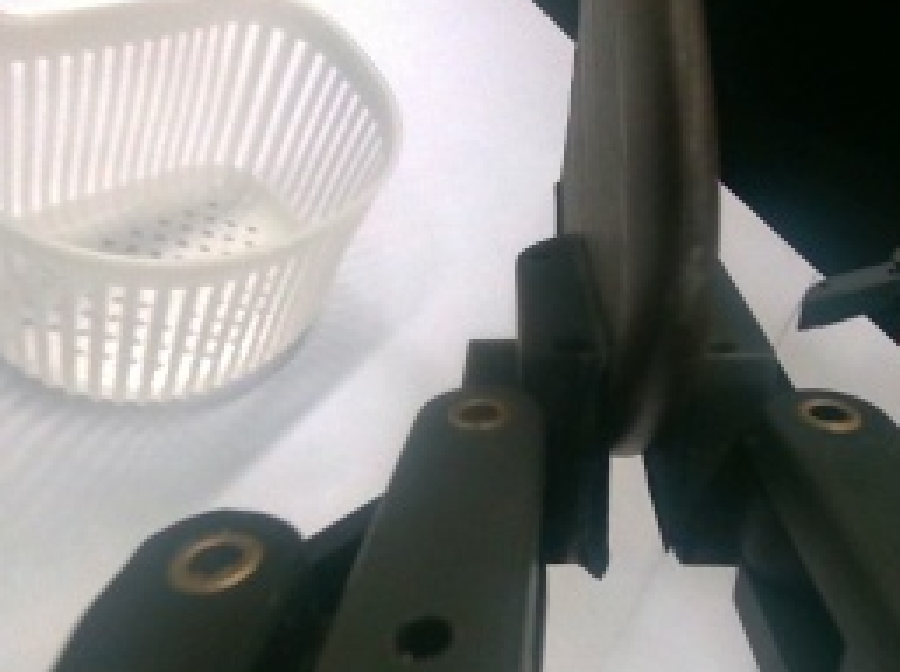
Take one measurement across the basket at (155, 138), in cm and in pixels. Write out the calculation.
Actual size: about 12.4 cm
Edges: (145, 1), (145, 400)
Apparent size = 400 - 1 = 399 px
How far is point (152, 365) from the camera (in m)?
0.23
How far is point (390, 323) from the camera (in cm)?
33.4
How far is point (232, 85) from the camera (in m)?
0.28
